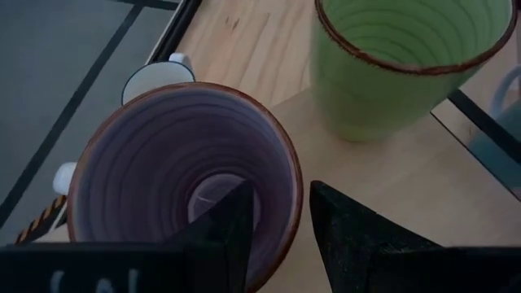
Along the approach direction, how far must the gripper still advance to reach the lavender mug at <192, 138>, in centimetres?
2.1
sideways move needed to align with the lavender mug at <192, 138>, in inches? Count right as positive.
-1.7
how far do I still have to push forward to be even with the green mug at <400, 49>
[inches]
3.5
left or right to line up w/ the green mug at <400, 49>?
right
